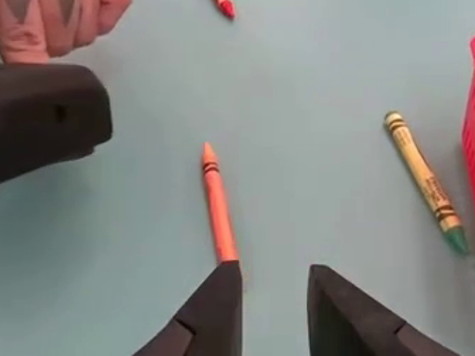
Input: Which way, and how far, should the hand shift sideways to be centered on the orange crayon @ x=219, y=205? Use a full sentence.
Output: Seen from the wrist camera, the orange crayon @ x=219, y=205 is offset from the fingertips by 0.018 metres left.
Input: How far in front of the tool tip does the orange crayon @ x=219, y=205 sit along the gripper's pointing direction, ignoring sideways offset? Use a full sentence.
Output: Looking down the gripper's axis, the fingertips are behind the orange crayon @ x=219, y=205 by 0.116 metres.
